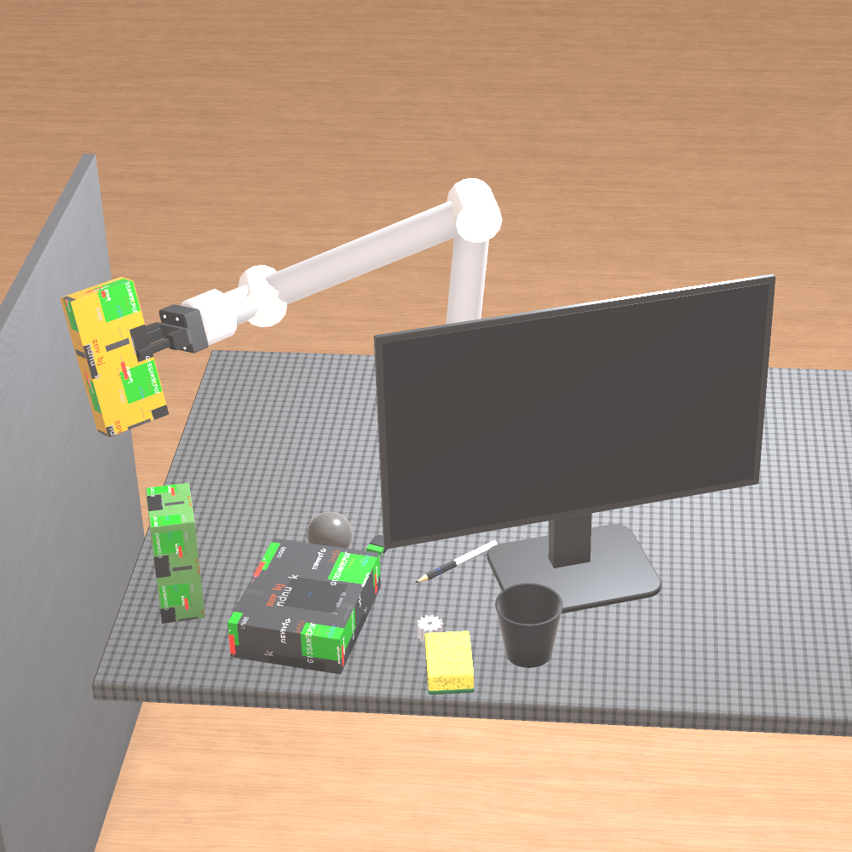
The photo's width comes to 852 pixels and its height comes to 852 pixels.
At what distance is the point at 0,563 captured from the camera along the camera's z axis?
2800 millimetres

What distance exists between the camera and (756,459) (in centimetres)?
282.9

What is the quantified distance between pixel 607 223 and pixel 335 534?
248.6 cm

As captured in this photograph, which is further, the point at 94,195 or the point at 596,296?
the point at 596,296

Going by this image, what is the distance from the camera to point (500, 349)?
2.62 metres

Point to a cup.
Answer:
(528,623)

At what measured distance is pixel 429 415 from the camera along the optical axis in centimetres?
264.5

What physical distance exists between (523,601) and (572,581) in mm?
136

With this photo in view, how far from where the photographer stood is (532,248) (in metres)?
5.08

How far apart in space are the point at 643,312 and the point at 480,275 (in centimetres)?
26.5

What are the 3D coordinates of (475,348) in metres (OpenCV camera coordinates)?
(0.065, -0.100, 2.607)

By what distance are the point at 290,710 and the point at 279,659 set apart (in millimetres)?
968

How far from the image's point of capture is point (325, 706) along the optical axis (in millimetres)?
2669

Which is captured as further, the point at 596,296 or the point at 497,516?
the point at 596,296

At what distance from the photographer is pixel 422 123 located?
5.71 meters

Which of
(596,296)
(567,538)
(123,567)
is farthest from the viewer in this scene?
(596,296)

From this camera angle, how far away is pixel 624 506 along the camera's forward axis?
281.4 centimetres

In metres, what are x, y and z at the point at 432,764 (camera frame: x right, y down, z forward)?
(0.011, 0.596, 3.524)
